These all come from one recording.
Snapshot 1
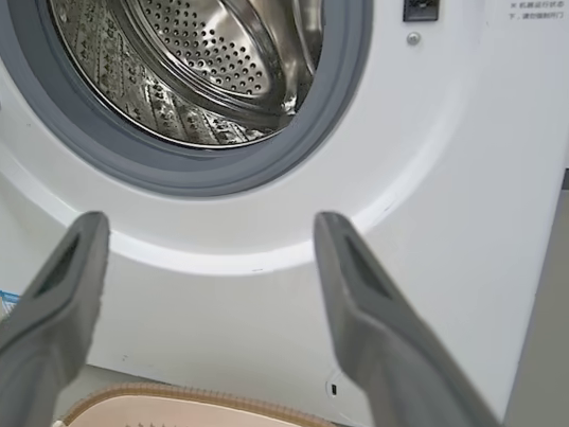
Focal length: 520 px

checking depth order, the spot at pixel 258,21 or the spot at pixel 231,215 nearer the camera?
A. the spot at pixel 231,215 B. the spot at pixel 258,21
A.
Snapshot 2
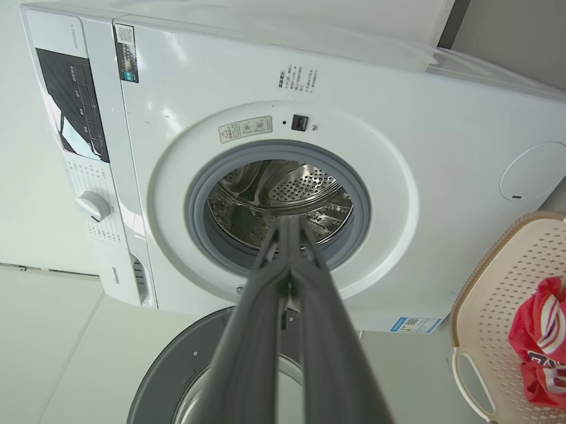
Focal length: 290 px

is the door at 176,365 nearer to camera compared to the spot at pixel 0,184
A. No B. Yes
B.
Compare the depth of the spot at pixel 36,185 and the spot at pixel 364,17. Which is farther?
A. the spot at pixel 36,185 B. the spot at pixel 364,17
A.
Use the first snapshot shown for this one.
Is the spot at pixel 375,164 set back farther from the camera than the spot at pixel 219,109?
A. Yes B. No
B.
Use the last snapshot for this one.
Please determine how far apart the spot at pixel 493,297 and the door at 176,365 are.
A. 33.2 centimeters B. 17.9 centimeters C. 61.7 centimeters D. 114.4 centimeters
C.
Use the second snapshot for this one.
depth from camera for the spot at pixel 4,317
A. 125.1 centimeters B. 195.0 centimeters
A.
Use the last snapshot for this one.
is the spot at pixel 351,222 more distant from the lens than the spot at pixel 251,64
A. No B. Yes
B.
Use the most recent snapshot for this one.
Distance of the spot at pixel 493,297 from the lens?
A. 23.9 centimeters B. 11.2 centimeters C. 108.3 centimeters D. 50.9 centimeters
D.
